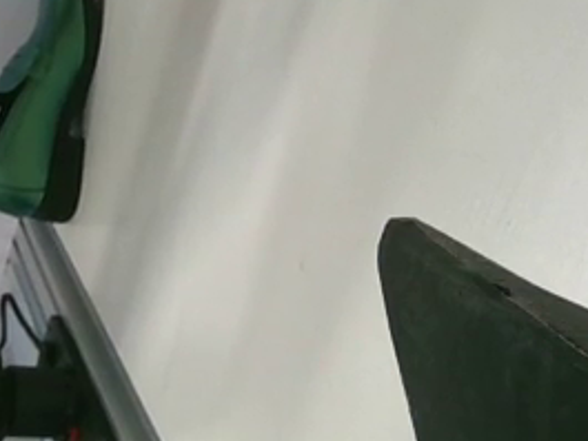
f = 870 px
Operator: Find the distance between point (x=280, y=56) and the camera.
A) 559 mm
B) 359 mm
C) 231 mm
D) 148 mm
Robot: A
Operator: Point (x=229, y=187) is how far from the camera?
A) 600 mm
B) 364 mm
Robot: A
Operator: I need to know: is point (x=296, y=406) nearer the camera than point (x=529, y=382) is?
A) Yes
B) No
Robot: B
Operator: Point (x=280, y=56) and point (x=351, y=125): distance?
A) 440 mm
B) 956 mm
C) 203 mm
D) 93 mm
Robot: D
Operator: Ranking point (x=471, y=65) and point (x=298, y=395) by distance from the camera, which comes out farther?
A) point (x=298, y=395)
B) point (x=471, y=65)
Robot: A
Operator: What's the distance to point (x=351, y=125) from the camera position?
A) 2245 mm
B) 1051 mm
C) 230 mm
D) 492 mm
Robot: D
